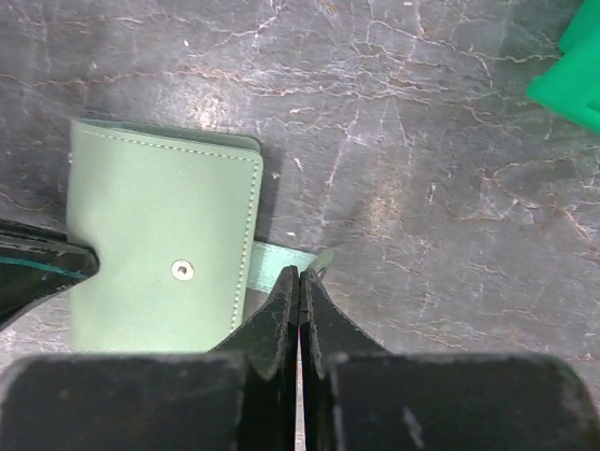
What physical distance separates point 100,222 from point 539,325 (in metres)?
0.194

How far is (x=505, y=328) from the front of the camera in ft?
0.617

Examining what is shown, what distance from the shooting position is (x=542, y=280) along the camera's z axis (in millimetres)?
182

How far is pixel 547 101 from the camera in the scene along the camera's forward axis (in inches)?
5.40

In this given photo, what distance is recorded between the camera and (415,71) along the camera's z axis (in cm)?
16.4

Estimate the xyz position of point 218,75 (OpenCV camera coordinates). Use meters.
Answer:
(-0.033, -0.060, 0.169)

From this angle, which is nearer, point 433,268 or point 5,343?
point 433,268

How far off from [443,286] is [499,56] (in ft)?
0.316

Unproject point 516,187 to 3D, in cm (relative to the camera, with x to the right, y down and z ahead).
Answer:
(9.0, -1.6, 17.3)

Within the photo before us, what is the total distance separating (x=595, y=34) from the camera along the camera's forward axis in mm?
116

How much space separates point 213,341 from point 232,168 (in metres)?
0.074

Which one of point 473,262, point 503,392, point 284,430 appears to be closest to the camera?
point 503,392

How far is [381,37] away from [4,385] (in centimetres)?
16.4

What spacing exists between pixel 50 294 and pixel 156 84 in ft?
0.309

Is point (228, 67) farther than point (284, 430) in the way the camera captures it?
Yes

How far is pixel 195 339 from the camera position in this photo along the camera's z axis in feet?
0.590

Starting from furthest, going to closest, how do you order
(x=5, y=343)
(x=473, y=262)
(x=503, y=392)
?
(x=5, y=343) → (x=473, y=262) → (x=503, y=392)

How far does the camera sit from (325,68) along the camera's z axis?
16.6 cm

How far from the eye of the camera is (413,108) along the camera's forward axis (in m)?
0.168

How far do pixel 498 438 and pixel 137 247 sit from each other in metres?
0.162

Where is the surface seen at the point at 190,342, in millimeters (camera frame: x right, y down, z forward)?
(-47, 50, 180)

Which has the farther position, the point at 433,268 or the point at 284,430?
the point at 433,268

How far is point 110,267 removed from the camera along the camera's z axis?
0.175 metres
